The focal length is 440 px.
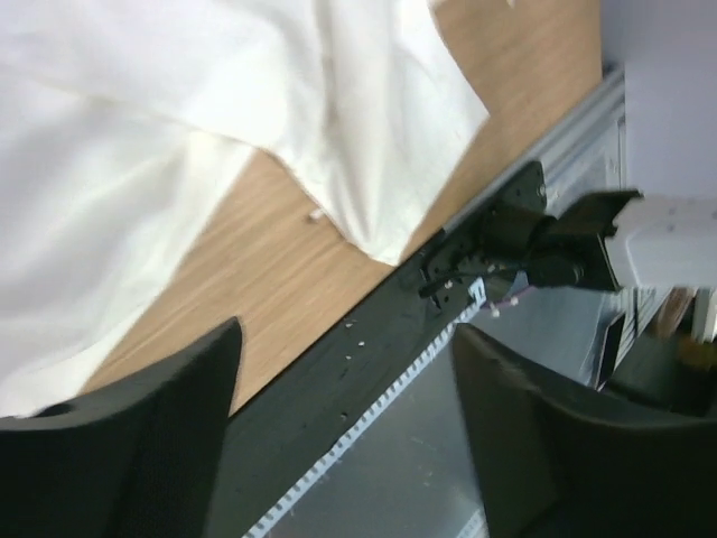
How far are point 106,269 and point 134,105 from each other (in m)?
0.087

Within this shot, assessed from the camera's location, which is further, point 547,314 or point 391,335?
point 547,314

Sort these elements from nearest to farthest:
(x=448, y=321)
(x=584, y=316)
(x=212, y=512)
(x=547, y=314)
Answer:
(x=212, y=512)
(x=448, y=321)
(x=547, y=314)
(x=584, y=316)

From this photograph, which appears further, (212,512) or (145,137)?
(212,512)

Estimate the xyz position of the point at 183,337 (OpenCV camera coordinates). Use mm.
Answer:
(-120, 45, 298)

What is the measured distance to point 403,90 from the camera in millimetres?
350

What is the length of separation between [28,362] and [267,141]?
184mm

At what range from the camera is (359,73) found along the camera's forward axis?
276 mm

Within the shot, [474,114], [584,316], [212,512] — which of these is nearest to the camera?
[212,512]

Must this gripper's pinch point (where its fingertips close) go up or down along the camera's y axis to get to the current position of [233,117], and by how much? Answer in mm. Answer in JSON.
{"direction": "up", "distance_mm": 108}

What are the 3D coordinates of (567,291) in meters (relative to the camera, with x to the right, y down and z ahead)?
(0.308, 0.030, 0.648)

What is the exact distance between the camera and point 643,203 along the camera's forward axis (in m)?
0.351

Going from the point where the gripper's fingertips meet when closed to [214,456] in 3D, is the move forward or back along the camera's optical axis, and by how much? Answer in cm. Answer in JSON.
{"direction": "back", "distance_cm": 3.2}

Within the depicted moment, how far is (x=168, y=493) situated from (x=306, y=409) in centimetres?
30.7

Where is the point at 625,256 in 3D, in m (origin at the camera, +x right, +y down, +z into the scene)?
(0.208, -0.012, 0.341)

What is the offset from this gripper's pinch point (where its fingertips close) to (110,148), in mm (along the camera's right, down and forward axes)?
(-123, -81, 73)

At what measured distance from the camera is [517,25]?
419 mm

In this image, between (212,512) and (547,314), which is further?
(547,314)

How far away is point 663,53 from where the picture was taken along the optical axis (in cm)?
53.4

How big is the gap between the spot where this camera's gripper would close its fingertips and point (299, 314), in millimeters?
210

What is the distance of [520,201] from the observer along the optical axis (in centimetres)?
48.4

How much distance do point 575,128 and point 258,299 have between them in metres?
0.443

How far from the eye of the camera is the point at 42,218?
215 mm

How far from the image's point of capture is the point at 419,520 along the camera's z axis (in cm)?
56.7

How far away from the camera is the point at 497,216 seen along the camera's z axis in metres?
0.444

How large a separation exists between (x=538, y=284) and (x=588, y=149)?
262mm

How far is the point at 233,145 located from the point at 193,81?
0.051 meters
